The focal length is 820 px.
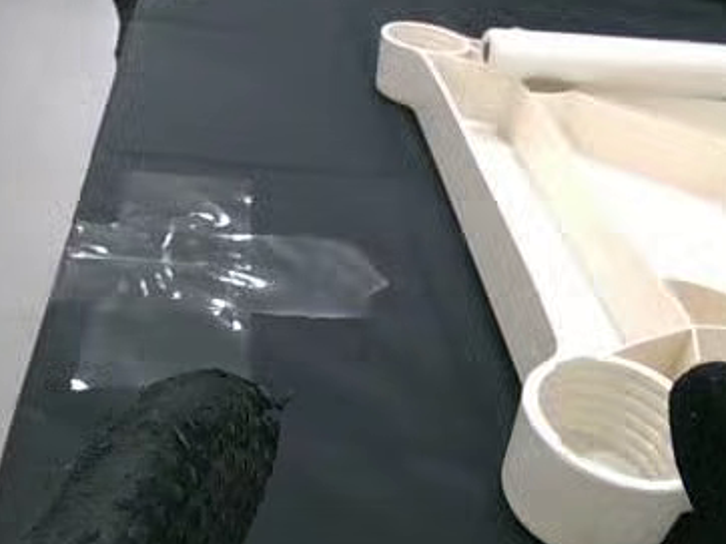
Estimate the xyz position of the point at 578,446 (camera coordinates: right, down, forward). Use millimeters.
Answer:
(66, 53, 244)

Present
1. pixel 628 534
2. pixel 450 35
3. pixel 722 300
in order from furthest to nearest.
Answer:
pixel 450 35, pixel 722 300, pixel 628 534

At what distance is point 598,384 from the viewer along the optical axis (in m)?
0.243

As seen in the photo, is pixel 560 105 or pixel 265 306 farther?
pixel 560 105

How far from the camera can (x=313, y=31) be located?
1.931ft

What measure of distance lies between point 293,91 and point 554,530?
33.4cm

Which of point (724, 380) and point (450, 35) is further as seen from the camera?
point (450, 35)

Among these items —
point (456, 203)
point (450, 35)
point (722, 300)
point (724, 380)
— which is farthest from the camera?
point (450, 35)

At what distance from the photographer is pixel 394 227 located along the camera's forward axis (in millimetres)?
373

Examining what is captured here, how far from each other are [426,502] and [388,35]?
13.08 inches

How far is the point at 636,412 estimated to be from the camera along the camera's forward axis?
240 millimetres

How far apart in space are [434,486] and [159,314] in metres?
0.117

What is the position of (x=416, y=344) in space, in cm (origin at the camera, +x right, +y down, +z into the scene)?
(2.0, 2.7, 30.1)

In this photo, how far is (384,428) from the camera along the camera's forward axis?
26.1 cm

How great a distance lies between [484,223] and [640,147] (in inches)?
6.51

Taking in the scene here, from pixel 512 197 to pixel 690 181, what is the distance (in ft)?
0.370

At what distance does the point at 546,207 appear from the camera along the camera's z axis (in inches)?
15.78

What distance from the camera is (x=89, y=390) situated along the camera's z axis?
0.256 meters

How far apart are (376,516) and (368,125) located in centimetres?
27.8

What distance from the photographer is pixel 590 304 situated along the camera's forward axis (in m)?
0.333

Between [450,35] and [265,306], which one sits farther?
[450,35]

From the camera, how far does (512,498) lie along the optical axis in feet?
0.770

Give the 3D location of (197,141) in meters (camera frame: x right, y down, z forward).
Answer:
(-0.082, -0.064, 0.416)
